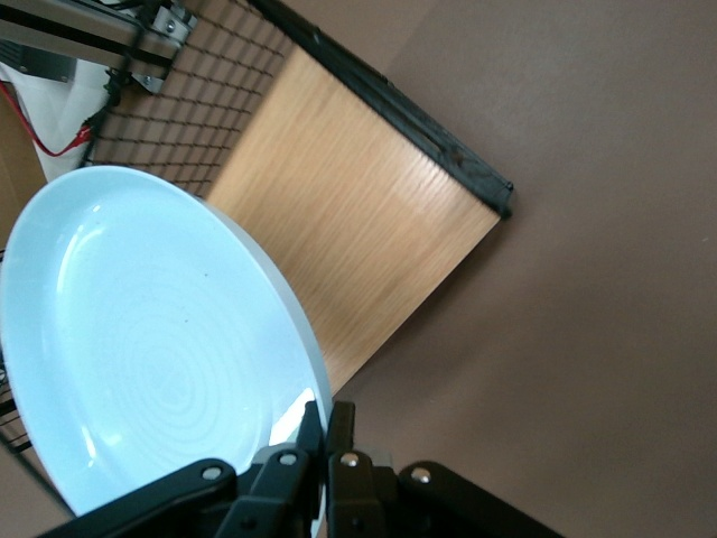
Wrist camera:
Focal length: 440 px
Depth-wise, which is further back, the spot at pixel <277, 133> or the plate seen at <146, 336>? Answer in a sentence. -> The spot at pixel <277, 133> lies farther out.
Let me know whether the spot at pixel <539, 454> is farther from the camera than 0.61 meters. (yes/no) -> No
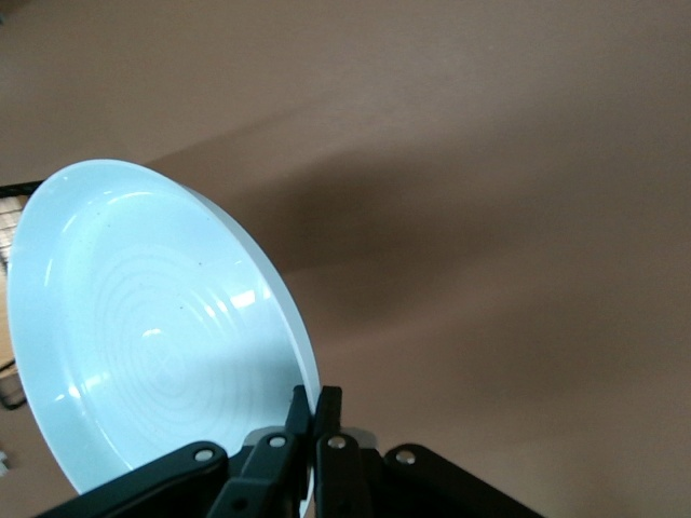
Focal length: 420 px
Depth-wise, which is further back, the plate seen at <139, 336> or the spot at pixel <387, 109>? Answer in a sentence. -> The spot at pixel <387, 109> lies farther out.
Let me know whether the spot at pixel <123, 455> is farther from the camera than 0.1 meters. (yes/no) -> Yes
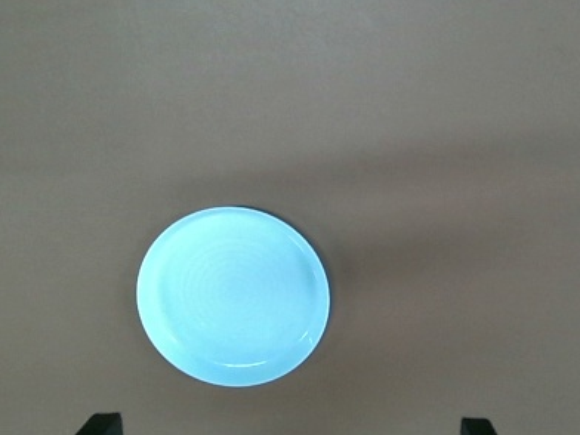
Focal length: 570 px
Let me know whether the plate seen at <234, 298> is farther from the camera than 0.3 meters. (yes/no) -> Yes
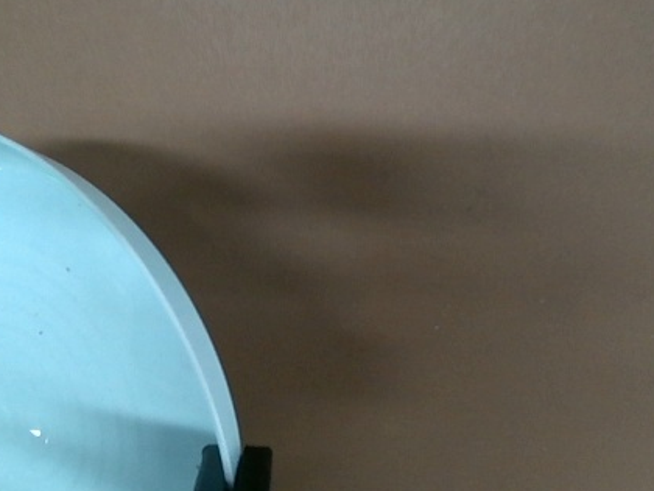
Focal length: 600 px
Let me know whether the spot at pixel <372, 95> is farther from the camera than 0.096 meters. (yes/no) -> Yes
